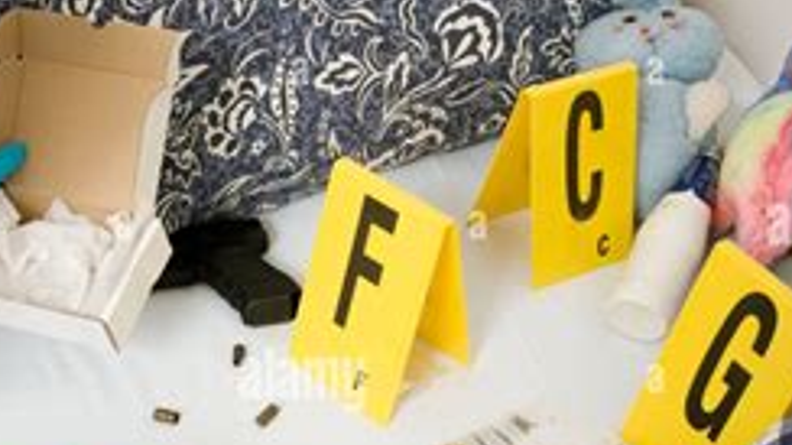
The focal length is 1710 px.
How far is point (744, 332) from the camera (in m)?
1.285
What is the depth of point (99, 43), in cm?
141.9
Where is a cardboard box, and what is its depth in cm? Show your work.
Location: (79, 151)
Opposite edges: (79, 21), (82, 342)
Apparent size = √((82 − 79)² + (342 − 21)²) = 321 px
True size ≈ 27.1 cm
Depth = focal length × true size ÷ apparent size = 1710 × 27.1 ÷ 321 = 144.4 cm
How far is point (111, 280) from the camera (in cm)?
139.3
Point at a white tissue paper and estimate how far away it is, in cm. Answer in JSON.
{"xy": [50, 258], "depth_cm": 141.7}
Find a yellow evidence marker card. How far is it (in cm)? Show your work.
Location: (378, 290)
Opposite edges: (365, 410), (387, 183)
Apparent size = √((387 − 365)² + (410 − 183)²) = 228 px
True size ≈ 18.1 cm
Depth = focal length × true size ÷ apparent size = 1710 × 18.1 ÷ 228 = 135.8 cm
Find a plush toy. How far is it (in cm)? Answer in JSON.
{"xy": [654, 50], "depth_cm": 158.8}
